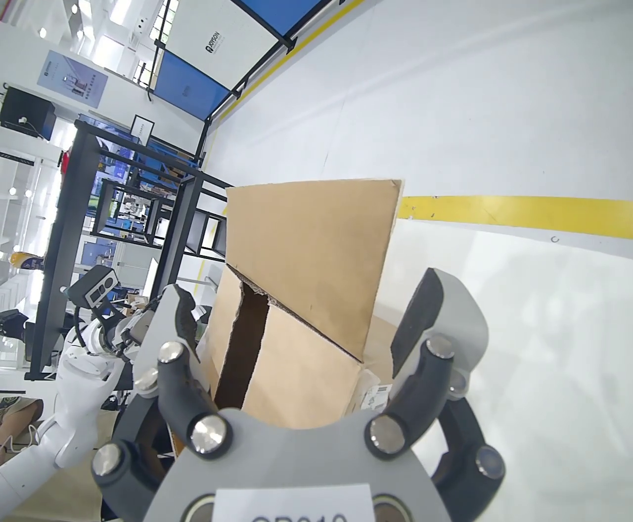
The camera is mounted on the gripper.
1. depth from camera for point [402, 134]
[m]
1.042 meters
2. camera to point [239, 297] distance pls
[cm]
30.3 centimeters
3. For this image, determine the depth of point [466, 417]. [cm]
7.3 centimeters
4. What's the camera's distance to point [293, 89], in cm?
192.9 centimeters
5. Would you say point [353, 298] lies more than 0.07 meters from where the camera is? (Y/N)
Y
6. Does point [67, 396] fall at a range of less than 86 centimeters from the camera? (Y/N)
Y
